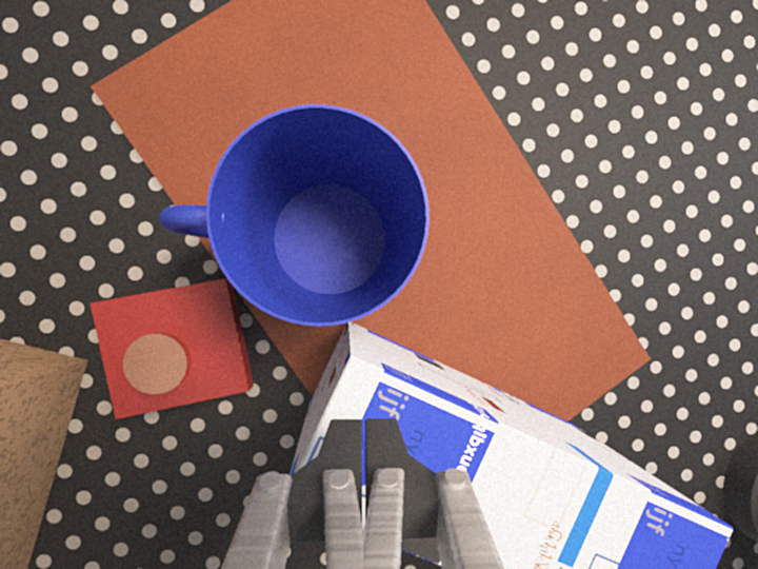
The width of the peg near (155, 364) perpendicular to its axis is 0.036 meters.
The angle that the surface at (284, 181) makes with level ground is 83°.
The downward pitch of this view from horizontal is 85°.
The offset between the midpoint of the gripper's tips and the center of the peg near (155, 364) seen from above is 0.119 meters.
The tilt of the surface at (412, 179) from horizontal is 89°.
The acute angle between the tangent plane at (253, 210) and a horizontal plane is 85°.
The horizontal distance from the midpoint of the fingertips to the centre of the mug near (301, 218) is 0.072 meters.
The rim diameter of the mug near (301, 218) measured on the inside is 0.087 meters.
